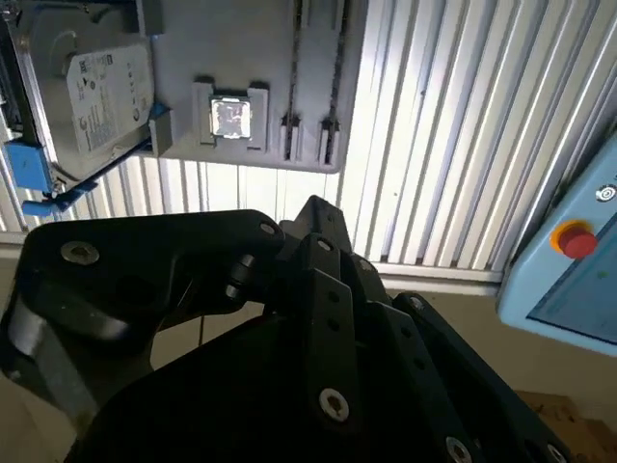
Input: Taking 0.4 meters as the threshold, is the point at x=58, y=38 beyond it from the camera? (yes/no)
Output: No.
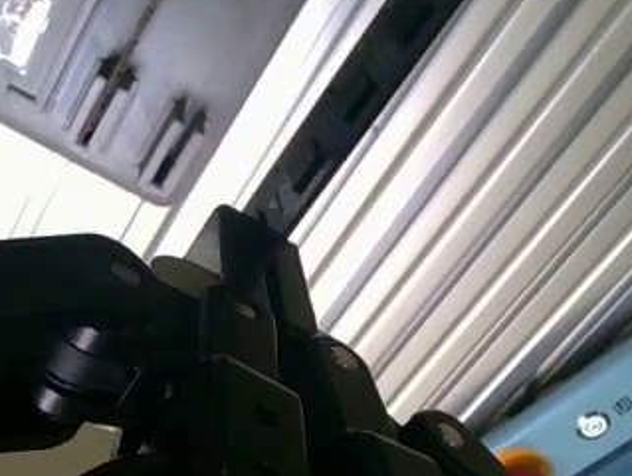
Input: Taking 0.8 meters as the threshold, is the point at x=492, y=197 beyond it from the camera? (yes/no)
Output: No.
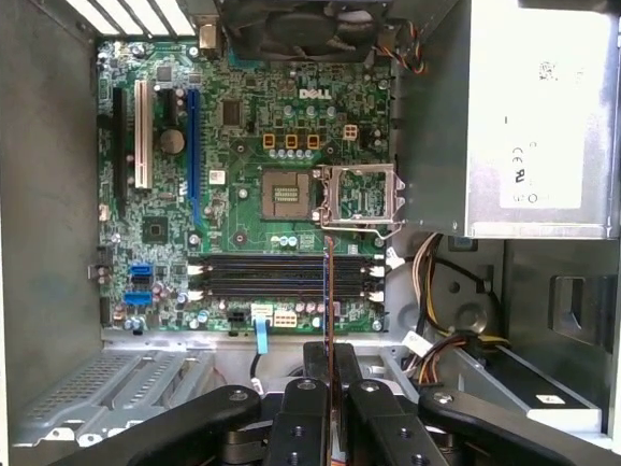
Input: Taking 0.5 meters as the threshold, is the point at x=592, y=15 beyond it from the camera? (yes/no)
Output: No.
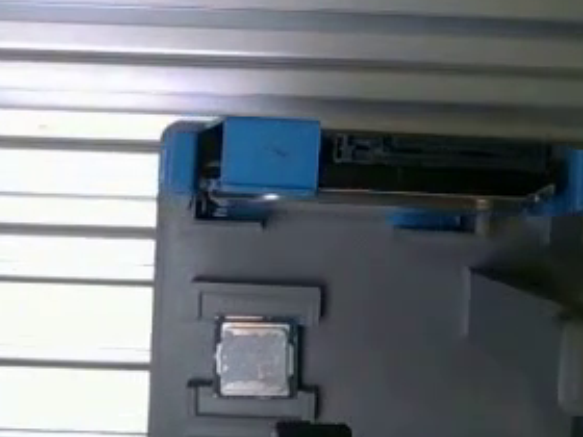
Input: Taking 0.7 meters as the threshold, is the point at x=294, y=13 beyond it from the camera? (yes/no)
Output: No.
